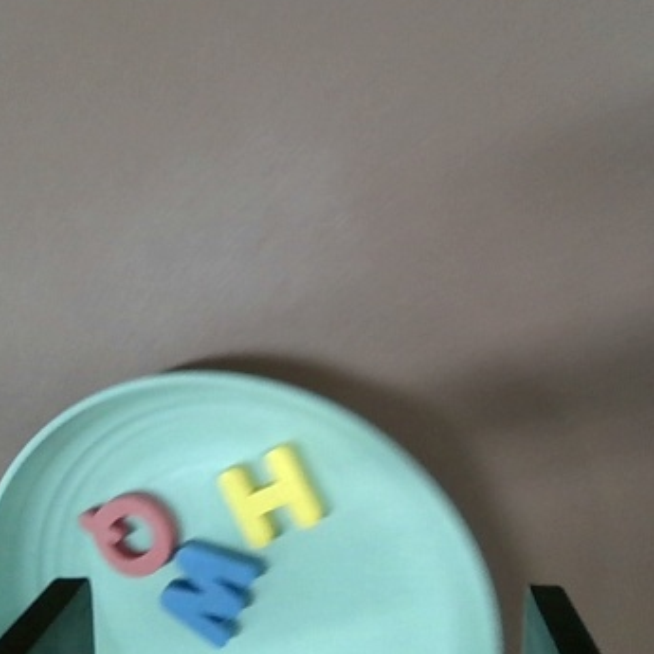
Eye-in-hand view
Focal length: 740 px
[request] How far does the mint green plate at (294, 639) sit to either side of the jaws, in inches?
[reply] 0.5 in to the left
[request] The mint green plate at (294, 639) - up or down from the gripper axis in the wrist image?
[reply] Down
[request] What forward advance puts the fingertips level with the mint green plate at (294, 639), in inches?
[reply] Roughly 4.6 in
